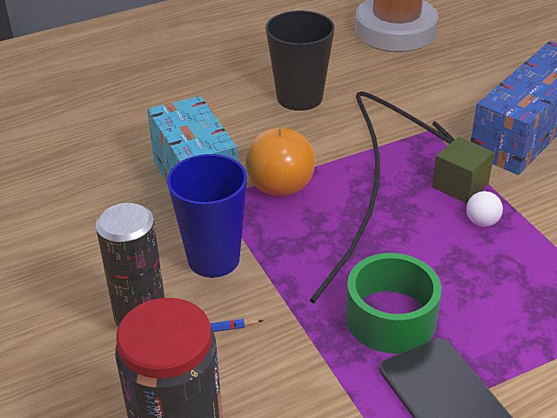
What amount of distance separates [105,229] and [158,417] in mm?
185

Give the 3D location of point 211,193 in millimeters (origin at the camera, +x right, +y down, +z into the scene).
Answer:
(-72, -16, 931)

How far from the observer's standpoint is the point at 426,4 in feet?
4.312

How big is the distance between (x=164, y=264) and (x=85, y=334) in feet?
0.397

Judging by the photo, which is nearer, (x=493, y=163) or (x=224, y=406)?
(x=224, y=406)

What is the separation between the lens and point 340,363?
837 mm

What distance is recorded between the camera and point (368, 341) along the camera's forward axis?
84.7 centimetres

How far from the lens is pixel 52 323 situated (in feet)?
2.892

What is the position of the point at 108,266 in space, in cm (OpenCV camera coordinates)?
(-15.9, 5.3, 81.0)

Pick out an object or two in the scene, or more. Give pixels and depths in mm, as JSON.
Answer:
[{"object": "cup", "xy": [213, 219], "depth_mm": 863}, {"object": "box", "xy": [520, 112], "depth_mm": 1021}, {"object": "block", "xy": [462, 169], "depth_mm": 990}]

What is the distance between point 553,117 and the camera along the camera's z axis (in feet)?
3.507

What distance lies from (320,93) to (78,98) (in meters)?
0.332

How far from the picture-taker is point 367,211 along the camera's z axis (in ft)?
3.279

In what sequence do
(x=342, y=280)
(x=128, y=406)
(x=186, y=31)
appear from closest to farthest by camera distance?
(x=128, y=406) < (x=342, y=280) < (x=186, y=31)

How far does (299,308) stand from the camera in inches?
35.12

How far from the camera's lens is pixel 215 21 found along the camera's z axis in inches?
53.36

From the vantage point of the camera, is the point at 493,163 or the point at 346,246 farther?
the point at 493,163

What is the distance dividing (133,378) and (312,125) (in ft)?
1.787
